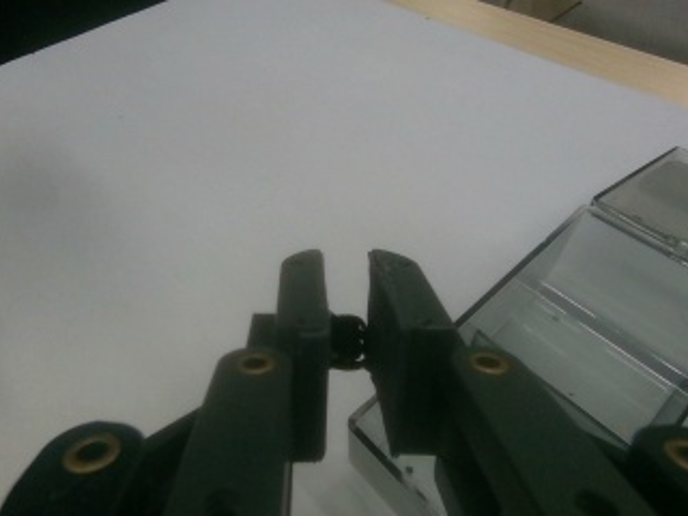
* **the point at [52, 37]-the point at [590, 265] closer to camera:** the point at [590, 265]
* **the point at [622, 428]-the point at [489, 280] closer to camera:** the point at [622, 428]
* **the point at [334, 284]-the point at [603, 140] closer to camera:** the point at [334, 284]
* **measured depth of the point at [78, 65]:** 33.0 cm
